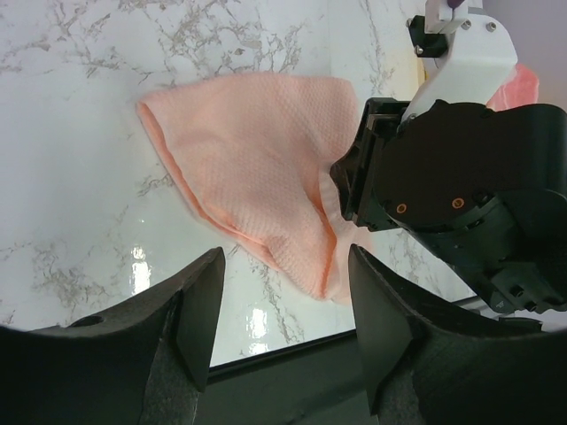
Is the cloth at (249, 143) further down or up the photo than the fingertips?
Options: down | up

up

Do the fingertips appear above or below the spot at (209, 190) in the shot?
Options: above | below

below

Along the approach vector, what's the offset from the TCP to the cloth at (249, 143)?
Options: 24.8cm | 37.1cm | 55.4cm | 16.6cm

16.6cm

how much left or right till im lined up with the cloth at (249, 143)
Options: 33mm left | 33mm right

33mm left

